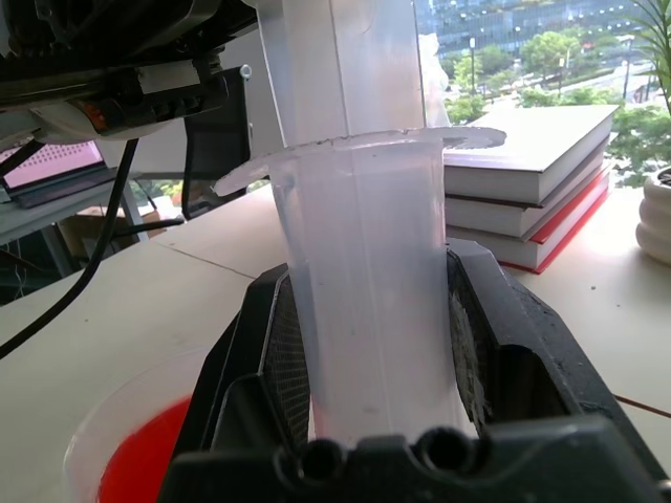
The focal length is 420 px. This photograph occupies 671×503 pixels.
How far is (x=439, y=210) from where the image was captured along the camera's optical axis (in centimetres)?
8.3

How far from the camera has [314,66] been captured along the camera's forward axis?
0.254ft

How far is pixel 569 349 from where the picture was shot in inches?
2.42

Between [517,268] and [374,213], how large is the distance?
13.80 inches

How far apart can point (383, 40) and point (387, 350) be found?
60 millimetres

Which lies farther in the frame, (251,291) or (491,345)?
(251,291)

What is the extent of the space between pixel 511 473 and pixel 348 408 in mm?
43

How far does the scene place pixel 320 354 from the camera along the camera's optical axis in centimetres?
8.7

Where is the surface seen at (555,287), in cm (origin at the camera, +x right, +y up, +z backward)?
(19.4, -3.1, -35.0)

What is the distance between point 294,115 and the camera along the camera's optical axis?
3.25 inches

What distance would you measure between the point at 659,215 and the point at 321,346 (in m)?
0.396

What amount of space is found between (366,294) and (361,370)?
17 mm

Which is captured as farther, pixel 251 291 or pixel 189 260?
pixel 189 260

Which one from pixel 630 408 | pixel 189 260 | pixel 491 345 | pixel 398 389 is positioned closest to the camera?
pixel 491 345

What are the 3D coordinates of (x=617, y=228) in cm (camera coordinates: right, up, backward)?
(30.7, 2.4, -43.4)

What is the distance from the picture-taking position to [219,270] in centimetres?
52.7

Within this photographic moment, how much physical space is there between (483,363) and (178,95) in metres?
0.110

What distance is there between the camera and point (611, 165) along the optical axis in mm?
439

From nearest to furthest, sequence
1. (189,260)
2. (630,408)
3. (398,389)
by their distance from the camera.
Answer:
(398,389)
(630,408)
(189,260)

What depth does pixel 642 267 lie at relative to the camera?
37.1 cm

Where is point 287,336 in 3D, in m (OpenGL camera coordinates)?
(-0.008, -0.017, -0.082)

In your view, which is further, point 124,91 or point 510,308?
point 124,91

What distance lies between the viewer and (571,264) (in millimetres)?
379
